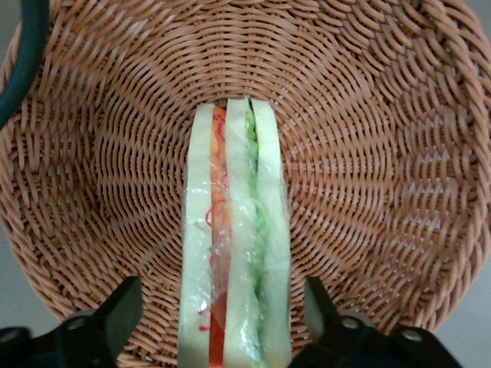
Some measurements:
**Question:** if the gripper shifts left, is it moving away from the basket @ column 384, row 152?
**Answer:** Yes.

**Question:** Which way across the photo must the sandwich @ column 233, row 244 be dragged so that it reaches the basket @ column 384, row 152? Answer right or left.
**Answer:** Right.

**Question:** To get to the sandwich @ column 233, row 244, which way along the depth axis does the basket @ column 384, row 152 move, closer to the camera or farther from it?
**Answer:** Closer.

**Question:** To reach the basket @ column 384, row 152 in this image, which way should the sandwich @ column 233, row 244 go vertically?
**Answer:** Up.

